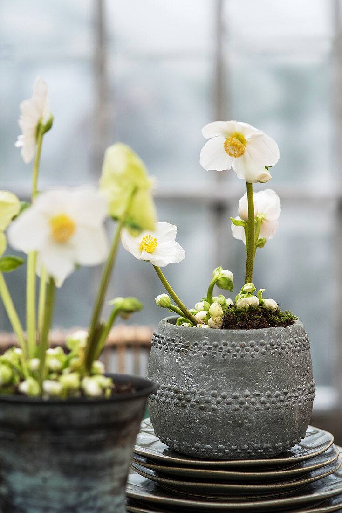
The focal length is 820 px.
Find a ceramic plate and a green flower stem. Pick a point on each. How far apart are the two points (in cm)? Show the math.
Ceramic plate: at (180, 460), depth: about 74.6 cm
Green flower stem: at (32, 259), depth: about 67.4 cm
Gap in the image plane: about 22.0 cm
Depth gap = 74.6 - 67.4 = 7.2 cm
Total distance = sqrt(gap in the image plane^2 + depth gap^2) = sqrt(22.0^2 + 7.2^2) = 23.1 cm
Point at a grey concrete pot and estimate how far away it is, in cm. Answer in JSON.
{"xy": [230, 389], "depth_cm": 74.2}
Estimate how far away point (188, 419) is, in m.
0.75
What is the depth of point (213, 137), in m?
0.80
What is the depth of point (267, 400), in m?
0.74
